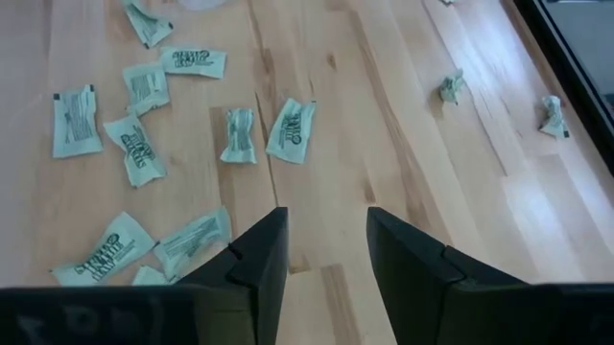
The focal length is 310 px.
Suppose the pale green packet at [78, 142] and the stray packet at [184, 60] trade spots. Would the pale green packet at [78, 142] then be the one farther right in the image?
=> Yes
Scanning the picture left to right like English text, which would you reach first, the pale green packet at [78, 142] or the stray packet at [184, 60]?
=> The pale green packet
Suppose the photo is turned upside down. Does the pale green packet at [78, 142] end up nearer the bottom than the stray packet at [184, 60]?
=> No
Suppose the picture is drawn on a screen starting at its bottom row. Which shows up first, the pale green packet at [78, 142] or the stray packet at [184, 60]?
=> The pale green packet
